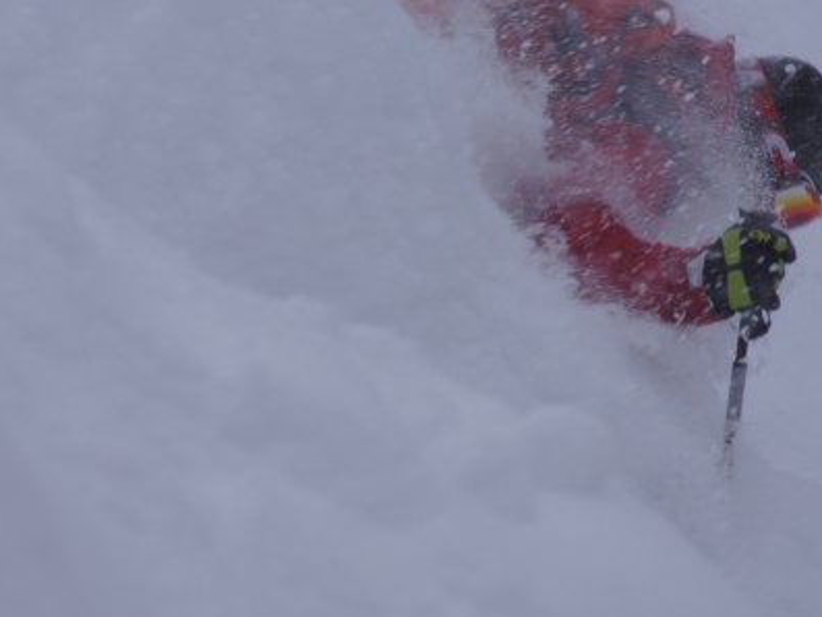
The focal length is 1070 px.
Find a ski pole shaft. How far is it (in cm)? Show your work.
Position in the image: (734, 400)
Opposite edges: (727, 473), (744, 328)
Span in pixels = sqrt((744 - 727)**2 + (473 - 328)**2) = 146 px
Real span ~ 25.0 cm
Depth = focal length * real span / span in pixels = 1070 * 25.0 / 146 = 183.2 cm
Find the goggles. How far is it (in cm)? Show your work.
Position in the image: (789, 185)
Opposite edges: (769, 129), (804, 222)
Span in pixels = sqrt((804 - 769)**2 + (222 - 129)**2) = 99 px
Real span ~ 19.9 cm
Depth = focal length * real span / span in pixels = 1070 * 19.9 / 99 = 215.1 cm
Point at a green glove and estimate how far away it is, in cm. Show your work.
Position in the image: (746, 266)
Opposite edges: (719, 313), (773, 226)
Span in pixels = sqrt((773 - 719)**2 + (313 - 226)**2) = 102 px
Real span ~ 17.0 cm
Depth = focal length * real span / span in pixels = 1070 * 17.0 / 102 = 178.3 cm
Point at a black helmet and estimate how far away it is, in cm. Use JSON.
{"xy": [806, 114], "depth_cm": 228.3}
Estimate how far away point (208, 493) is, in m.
1.17
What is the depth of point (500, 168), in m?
2.03
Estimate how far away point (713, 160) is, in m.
2.22
